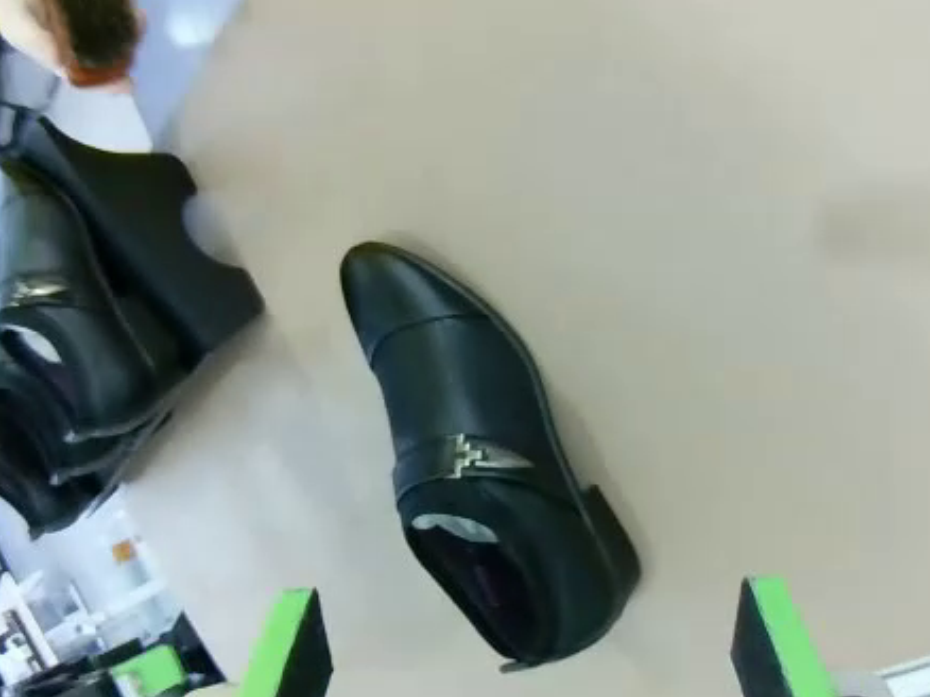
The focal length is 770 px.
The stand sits 0.545m from the camera.
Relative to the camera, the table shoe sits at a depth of 0.402m.
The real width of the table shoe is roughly 0.099m.
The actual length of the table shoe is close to 0.273m.
